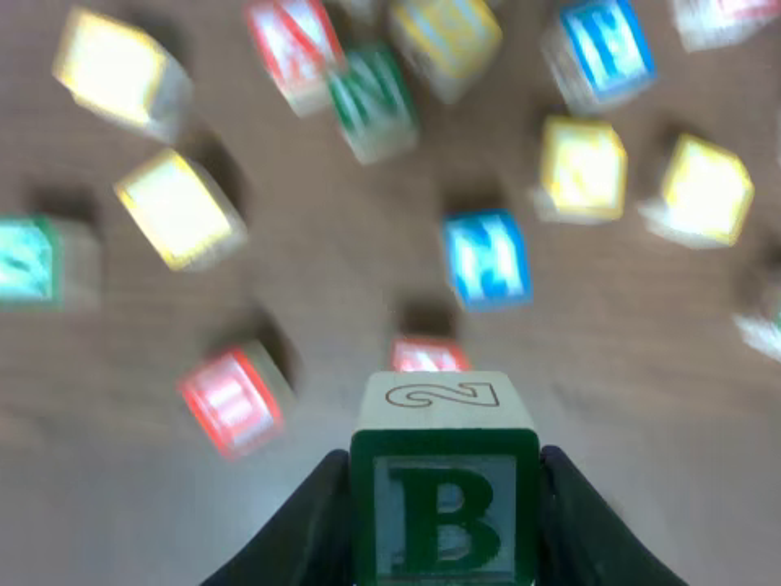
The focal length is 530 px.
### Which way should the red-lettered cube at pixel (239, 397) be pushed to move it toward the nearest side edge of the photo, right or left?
left

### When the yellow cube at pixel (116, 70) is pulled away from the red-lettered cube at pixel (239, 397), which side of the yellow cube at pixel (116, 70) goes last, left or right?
right

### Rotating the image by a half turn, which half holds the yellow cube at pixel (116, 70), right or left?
right

